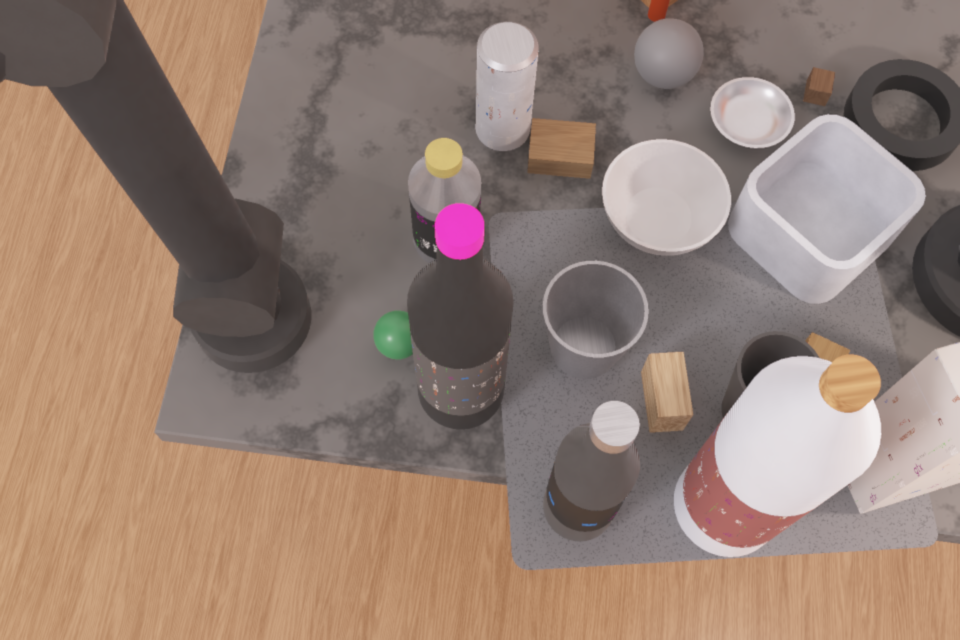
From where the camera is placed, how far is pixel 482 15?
1069 millimetres

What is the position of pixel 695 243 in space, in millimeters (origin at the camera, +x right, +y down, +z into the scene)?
(196, -70, 942)

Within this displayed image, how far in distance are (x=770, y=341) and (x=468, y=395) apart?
24.8 centimetres

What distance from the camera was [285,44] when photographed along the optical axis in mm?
1051

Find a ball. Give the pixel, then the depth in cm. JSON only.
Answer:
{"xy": [668, 53], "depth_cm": 98.0}

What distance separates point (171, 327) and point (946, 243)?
4.552 feet

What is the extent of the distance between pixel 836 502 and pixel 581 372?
240 mm

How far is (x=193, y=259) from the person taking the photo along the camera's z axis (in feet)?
2.467

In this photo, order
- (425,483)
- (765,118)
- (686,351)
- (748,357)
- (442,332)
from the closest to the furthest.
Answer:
(442,332), (748,357), (686,351), (765,118), (425,483)

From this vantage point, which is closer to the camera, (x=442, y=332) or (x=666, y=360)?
(x=442, y=332)

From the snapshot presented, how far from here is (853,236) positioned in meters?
0.970

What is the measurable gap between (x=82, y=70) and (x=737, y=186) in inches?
25.54

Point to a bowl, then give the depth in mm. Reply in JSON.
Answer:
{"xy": [752, 112], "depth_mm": 1022}

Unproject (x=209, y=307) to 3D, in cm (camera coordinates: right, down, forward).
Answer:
(-20.9, -1.0, 79.9)

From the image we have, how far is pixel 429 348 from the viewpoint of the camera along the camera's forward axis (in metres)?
0.737

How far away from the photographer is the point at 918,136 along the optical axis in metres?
1.018

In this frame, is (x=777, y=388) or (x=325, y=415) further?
(x=325, y=415)

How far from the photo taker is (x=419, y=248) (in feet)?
3.098

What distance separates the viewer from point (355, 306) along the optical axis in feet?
3.079
